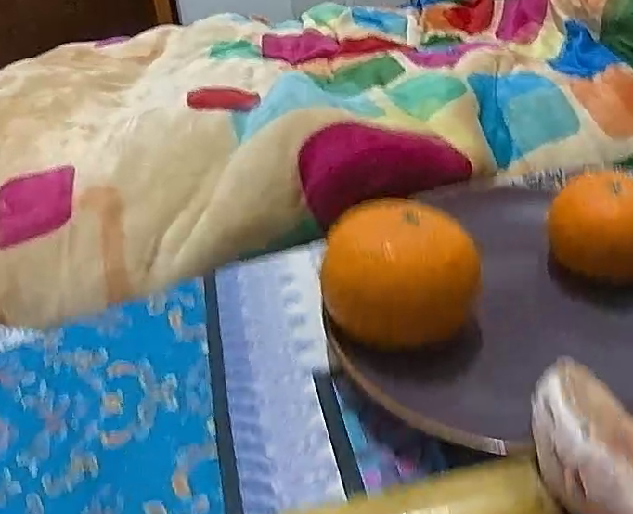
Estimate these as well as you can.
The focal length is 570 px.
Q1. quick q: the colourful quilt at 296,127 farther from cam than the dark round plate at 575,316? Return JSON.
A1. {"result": true}

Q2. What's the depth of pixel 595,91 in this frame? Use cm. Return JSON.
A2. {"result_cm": 57.5}

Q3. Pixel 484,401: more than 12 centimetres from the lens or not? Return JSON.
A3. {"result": true}

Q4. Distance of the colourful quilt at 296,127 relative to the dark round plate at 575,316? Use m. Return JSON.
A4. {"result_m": 0.306}

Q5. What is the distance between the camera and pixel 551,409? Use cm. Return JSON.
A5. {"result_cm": 14.7}

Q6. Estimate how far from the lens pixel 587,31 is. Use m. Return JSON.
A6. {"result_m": 0.703}

